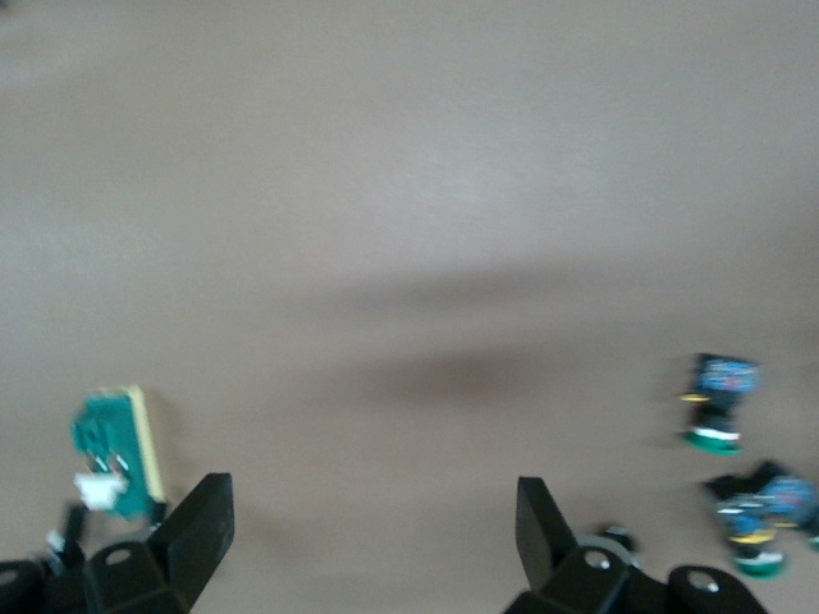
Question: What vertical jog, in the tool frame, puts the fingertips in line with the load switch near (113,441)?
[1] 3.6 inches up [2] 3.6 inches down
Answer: 2

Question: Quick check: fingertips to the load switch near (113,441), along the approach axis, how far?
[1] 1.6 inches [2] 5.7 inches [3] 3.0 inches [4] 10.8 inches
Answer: 4

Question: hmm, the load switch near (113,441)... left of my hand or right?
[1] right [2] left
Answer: 2

